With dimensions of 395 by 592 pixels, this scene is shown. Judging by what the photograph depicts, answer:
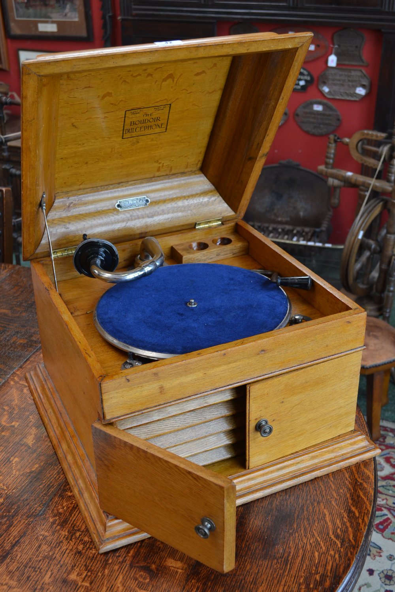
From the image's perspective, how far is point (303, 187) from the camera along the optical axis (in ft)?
14.0

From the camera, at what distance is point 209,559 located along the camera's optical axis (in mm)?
966

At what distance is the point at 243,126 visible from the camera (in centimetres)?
163

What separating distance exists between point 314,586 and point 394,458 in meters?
1.73

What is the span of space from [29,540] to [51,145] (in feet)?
2.85

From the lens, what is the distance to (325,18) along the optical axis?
12.5 feet

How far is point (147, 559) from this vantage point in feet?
3.68

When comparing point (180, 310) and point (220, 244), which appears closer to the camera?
point (180, 310)

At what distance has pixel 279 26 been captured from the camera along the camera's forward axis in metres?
4.04

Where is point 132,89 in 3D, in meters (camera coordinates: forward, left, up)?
(1.45, 0.16, 0.50)

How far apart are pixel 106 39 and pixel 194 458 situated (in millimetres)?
3914

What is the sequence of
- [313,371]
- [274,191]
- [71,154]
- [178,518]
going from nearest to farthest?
[178,518] → [313,371] → [71,154] → [274,191]

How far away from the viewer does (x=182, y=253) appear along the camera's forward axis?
65.6 inches

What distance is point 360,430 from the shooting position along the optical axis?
1.41 metres

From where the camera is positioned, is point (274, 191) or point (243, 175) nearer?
point (243, 175)

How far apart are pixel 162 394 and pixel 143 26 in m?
3.80

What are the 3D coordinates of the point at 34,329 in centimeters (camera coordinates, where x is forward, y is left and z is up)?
(187, 51, -10)

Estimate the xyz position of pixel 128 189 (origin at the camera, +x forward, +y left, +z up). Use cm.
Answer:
(167, 19, 30)

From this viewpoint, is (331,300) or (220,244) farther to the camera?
(220,244)

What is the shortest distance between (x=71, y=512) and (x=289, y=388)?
1.68ft

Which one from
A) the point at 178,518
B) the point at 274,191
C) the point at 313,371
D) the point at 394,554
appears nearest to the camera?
the point at 178,518

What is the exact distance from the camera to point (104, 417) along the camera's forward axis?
1.06 metres

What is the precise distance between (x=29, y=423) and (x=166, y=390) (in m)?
0.55
